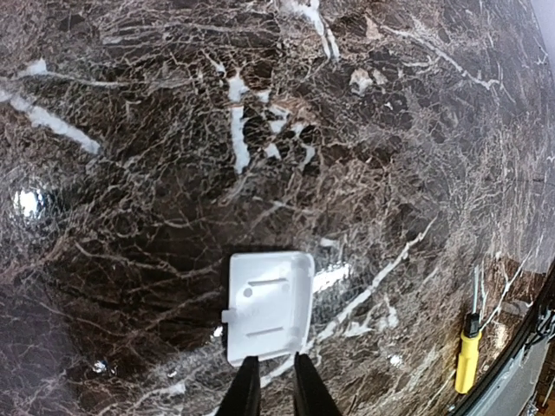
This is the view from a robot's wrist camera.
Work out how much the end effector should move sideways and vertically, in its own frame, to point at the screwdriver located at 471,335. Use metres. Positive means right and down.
0.165, 0.088
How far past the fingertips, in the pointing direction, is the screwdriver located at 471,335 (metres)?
0.073
